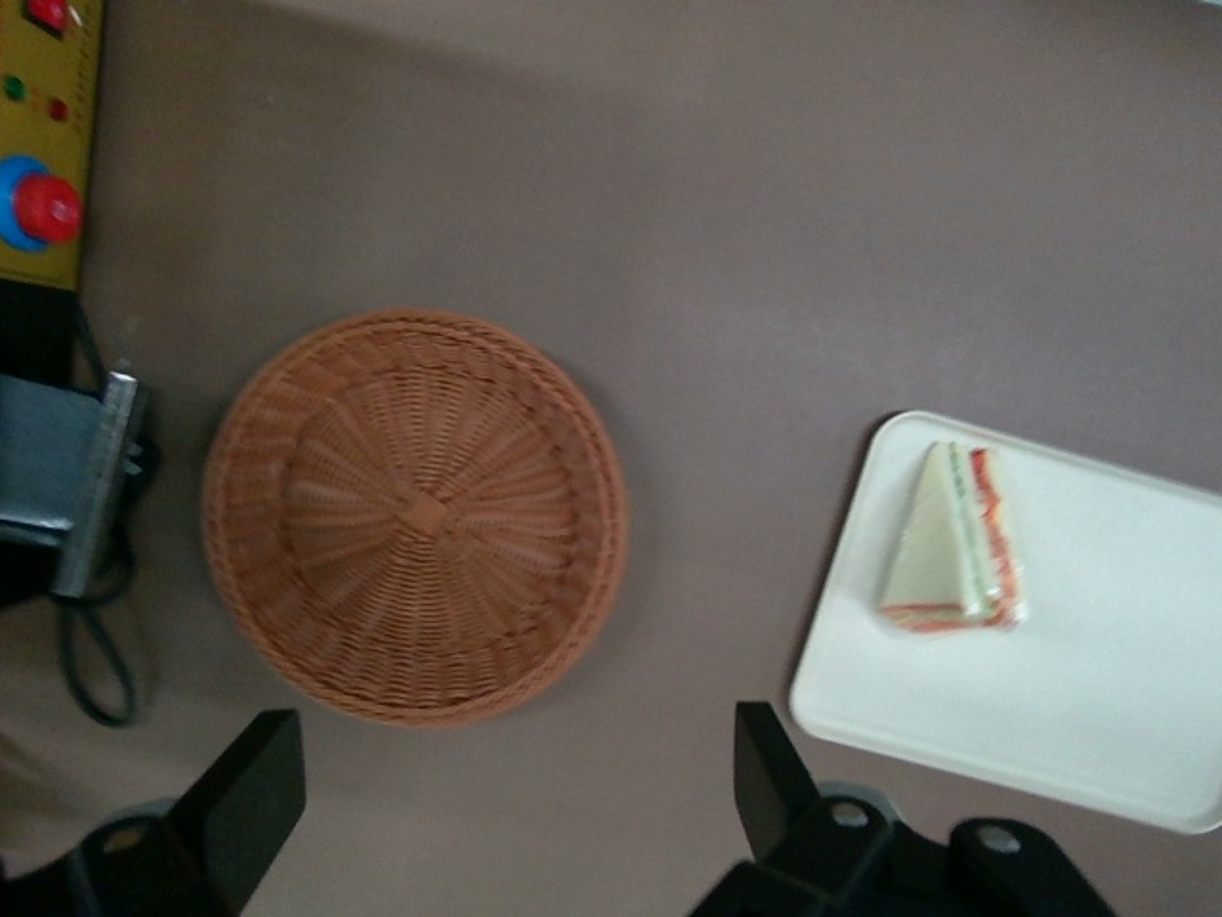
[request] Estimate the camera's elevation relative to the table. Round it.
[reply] 56 centimetres.
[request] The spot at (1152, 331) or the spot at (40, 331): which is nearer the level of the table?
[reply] The spot at (1152, 331).
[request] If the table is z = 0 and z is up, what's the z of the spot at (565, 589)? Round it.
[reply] 3 centimetres.
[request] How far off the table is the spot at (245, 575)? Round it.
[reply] 4 centimetres.
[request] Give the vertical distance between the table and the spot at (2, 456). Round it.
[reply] 7 centimetres.
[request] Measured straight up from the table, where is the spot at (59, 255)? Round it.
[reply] 3 centimetres.
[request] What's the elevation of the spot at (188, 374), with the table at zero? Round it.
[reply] 0 centimetres.
